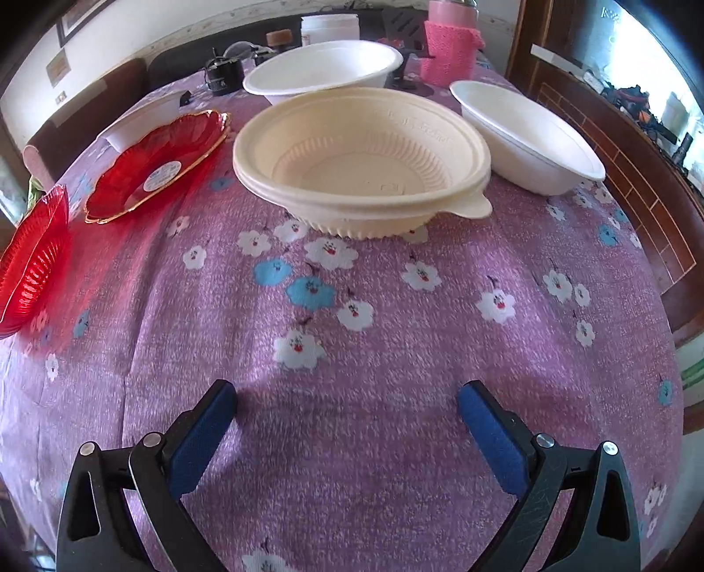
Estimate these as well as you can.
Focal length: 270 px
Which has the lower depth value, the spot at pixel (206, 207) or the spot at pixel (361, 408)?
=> spot at pixel (361, 408)
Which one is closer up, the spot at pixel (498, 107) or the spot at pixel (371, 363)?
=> spot at pixel (371, 363)
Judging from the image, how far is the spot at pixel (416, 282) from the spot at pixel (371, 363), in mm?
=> 50
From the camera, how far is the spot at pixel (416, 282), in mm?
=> 142
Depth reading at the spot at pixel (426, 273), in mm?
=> 144
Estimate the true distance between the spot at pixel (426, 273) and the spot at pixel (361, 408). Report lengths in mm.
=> 79
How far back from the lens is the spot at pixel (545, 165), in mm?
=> 133
